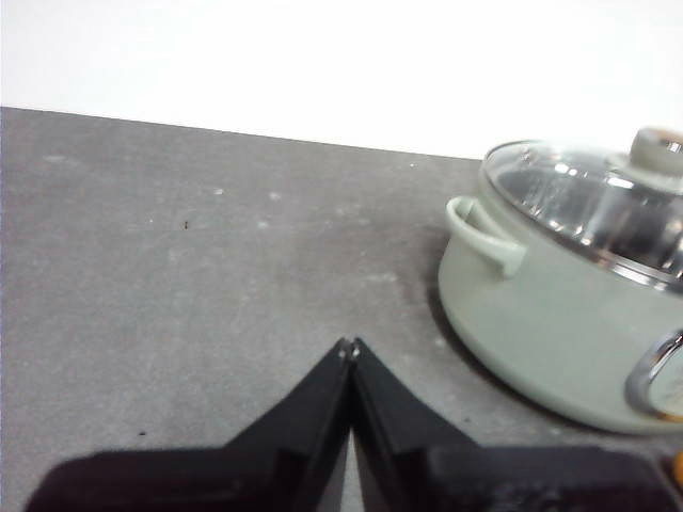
State the lateral offset of the pot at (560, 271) with respect to the gripper tips. No need to be exact.
Answer:
5 inches right
The pot: how far in front of the fingers, along the direction the hand points? No need to be exact.
Answer:
7 inches
